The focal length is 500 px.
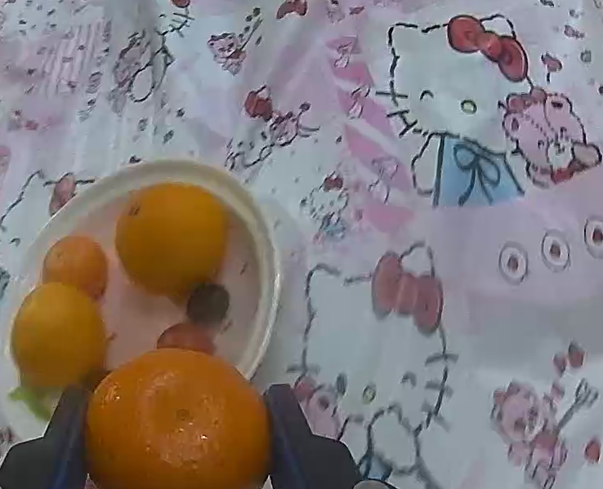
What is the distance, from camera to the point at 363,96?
292 millimetres

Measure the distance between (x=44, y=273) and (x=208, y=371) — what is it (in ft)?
0.770

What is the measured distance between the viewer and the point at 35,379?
24.7 centimetres

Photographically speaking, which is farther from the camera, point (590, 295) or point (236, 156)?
point (236, 156)

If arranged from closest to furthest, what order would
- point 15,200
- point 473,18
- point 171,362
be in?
point 171,362, point 473,18, point 15,200

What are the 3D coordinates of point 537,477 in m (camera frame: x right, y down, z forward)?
(0.102, 0.090, 0.175)

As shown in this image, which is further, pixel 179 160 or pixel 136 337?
pixel 179 160

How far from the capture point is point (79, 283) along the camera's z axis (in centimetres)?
28.8

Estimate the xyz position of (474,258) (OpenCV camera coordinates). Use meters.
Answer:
(0.082, 0.006, 0.229)

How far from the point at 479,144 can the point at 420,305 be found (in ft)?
0.302

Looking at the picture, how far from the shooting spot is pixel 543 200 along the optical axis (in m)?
0.227

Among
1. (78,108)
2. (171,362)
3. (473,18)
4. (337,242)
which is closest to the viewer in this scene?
(171,362)

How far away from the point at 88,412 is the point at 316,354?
5.70 inches

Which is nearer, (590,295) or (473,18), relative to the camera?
(590,295)

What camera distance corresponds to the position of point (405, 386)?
206 millimetres

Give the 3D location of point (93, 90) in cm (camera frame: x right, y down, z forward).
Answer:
(-17.6, -13.9, 40.2)

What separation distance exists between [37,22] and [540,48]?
49.5cm

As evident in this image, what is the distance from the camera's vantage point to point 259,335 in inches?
9.22

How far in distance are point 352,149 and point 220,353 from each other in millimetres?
132

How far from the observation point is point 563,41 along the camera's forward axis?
0.257 metres

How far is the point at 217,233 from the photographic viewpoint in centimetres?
26.7

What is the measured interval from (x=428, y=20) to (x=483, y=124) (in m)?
0.090

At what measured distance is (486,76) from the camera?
261 mm
